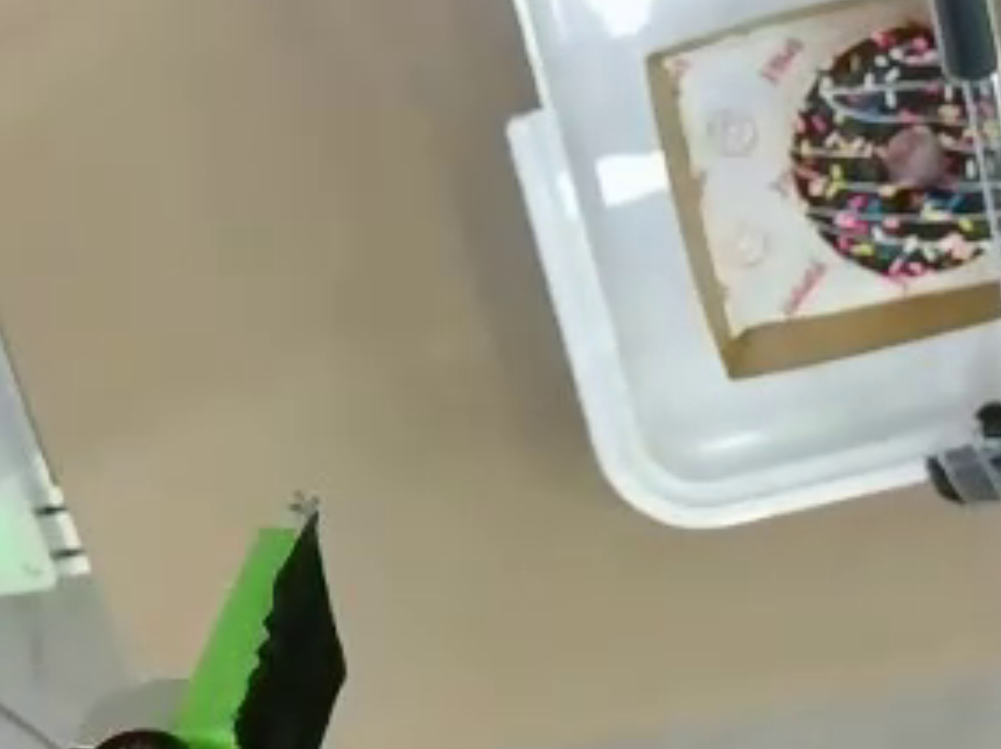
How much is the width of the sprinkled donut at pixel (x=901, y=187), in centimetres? 6.6 cm
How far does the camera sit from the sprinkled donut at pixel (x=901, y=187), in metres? 0.450 m
